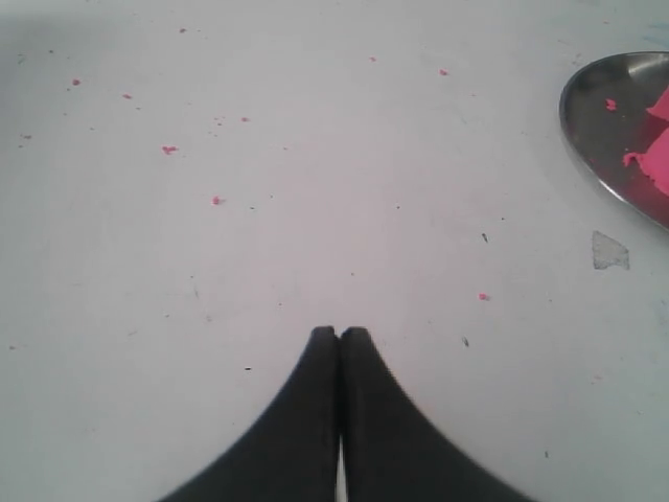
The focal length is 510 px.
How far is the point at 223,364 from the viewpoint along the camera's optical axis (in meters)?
0.244

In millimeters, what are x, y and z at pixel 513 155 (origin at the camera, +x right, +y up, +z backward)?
(129, 52, -370)

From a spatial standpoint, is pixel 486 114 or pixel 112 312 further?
pixel 486 114

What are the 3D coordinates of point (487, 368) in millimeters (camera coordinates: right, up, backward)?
(75, -68, -251)

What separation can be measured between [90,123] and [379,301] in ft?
0.787

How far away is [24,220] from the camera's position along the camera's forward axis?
0.972 ft

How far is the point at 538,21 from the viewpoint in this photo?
51.7cm

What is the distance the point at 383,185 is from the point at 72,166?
0.653ft

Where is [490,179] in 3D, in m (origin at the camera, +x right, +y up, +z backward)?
(0.107, 0.033, -0.349)

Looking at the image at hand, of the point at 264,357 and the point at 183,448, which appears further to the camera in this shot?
the point at 264,357

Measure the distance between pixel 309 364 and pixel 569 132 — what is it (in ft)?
1.108

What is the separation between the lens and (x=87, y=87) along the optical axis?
1.285 feet

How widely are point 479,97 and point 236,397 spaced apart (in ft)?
1.002

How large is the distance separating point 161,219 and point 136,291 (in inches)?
2.05

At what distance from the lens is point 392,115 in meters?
0.393

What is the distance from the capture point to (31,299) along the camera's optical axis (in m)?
0.261

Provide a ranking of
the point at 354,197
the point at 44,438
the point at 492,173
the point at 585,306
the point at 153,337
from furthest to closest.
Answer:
1. the point at 492,173
2. the point at 354,197
3. the point at 585,306
4. the point at 153,337
5. the point at 44,438

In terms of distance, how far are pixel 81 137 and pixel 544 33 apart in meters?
0.420

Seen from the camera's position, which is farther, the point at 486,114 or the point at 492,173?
the point at 486,114

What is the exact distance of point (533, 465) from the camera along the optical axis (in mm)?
221

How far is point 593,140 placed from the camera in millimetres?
380

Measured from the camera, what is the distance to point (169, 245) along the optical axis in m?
0.291

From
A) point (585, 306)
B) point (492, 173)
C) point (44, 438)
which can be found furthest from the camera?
point (492, 173)
